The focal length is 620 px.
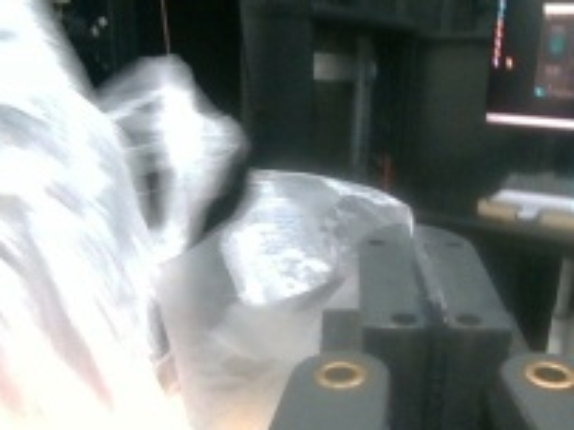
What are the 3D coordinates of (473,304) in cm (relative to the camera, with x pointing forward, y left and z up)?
(8.2, -2.6, -1.2)

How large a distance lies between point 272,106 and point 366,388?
1.602 m

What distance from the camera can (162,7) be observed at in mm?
1537

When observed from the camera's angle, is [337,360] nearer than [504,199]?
Yes

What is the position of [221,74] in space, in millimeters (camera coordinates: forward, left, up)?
(1569, 153, 341)

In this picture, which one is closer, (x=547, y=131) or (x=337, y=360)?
(x=337, y=360)

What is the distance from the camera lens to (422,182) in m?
2.040

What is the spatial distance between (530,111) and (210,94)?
794 millimetres

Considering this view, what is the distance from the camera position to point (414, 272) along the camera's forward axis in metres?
0.095

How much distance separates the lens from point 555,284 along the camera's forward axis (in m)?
1.557

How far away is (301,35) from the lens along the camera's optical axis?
1.586 meters

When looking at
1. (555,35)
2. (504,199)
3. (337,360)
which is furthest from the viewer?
(555,35)

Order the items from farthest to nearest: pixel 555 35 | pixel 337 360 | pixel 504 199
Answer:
pixel 555 35, pixel 504 199, pixel 337 360

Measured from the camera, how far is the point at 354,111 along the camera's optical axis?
6.760 ft

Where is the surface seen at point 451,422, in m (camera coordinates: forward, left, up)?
(0.077, -0.021, -0.027)

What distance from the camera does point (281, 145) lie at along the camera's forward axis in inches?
65.58

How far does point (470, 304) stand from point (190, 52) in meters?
1.559

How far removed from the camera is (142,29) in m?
1.550

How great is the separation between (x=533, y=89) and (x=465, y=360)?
5.076 feet

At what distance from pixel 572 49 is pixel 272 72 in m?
0.735

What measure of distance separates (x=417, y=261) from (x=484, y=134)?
189.9cm

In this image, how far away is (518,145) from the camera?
5.993 feet
